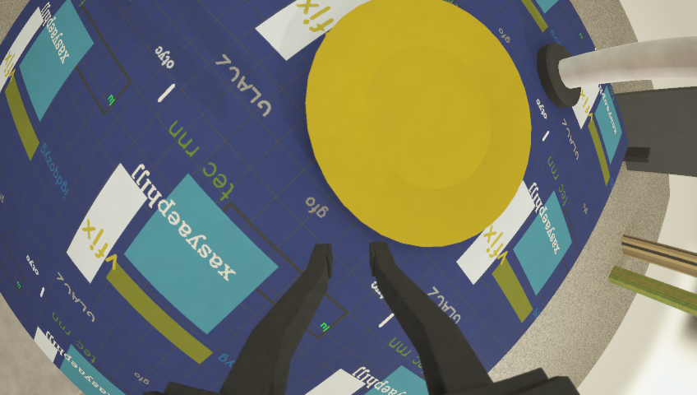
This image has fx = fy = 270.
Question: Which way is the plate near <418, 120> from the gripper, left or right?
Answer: right

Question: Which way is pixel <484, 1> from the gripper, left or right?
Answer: right

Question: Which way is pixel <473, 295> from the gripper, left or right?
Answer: right

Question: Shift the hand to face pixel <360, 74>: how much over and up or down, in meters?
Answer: right by 0.009 m and up by 0.117 m

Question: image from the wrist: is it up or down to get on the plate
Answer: up

